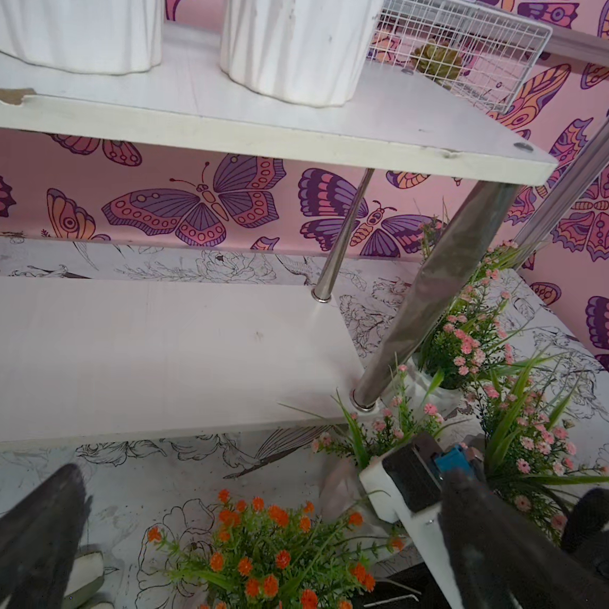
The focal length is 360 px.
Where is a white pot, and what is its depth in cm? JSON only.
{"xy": [300, 21], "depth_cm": 18.5}
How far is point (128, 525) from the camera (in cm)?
34.3
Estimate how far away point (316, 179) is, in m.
0.650
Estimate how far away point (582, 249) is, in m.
0.712
